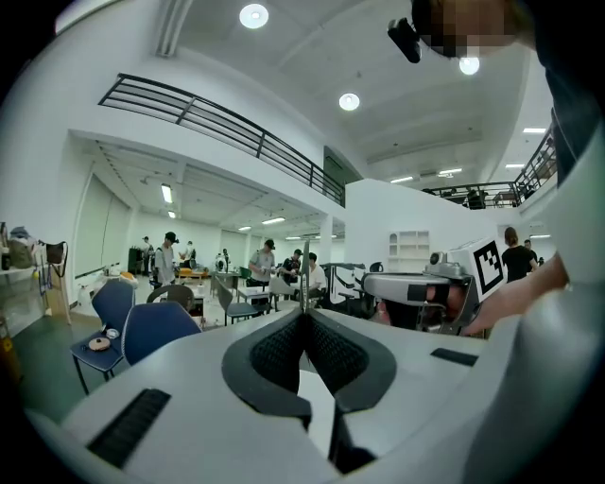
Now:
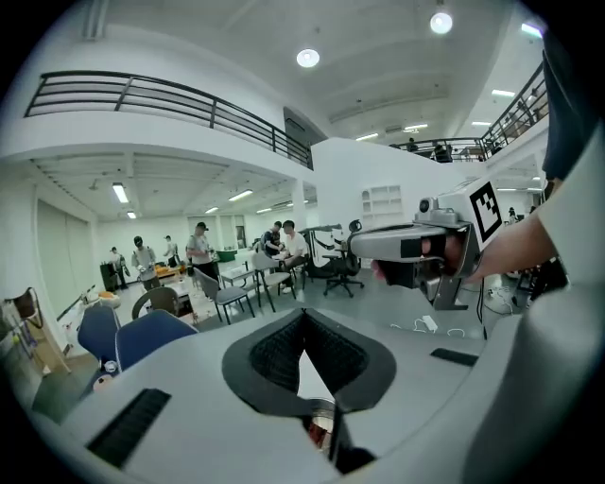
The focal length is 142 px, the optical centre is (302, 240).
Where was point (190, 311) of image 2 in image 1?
[200, 314]
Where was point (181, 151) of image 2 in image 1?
[228, 173]
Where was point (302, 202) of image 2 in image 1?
[329, 237]
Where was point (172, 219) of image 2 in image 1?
[207, 228]
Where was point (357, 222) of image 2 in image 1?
[379, 265]
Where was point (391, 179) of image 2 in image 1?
[421, 224]
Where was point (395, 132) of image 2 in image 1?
[430, 177]
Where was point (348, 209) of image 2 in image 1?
[374, 250]
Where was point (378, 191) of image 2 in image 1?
[406, 235]
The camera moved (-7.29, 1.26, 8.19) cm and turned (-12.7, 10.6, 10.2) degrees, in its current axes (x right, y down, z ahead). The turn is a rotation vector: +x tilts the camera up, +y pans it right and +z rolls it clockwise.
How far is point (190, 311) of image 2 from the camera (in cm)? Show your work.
In image 1: (200, 314)
Lens distortion: too large to triangulate
Depth by eye ≈ 166.2 cm
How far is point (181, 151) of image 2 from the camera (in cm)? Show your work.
In image 1: (228, 173)
Lens distortion: too large to triangulate
Depth by eye ≈ 162.3 cm
